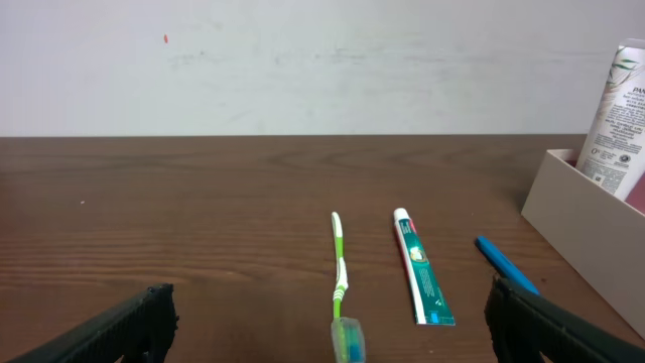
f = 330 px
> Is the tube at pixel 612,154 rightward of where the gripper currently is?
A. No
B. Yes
B
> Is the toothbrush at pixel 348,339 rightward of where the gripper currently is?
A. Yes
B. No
A
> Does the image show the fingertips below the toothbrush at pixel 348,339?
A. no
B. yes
A
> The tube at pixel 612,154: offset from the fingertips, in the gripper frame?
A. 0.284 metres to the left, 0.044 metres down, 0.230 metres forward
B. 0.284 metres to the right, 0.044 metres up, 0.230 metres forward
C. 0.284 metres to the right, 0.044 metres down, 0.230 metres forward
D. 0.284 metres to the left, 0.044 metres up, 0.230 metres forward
C
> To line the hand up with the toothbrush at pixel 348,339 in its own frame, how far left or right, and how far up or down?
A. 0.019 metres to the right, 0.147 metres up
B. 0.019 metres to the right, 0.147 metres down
B
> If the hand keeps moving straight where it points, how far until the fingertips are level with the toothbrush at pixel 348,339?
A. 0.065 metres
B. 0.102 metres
B
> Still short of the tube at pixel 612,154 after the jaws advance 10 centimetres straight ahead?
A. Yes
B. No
A
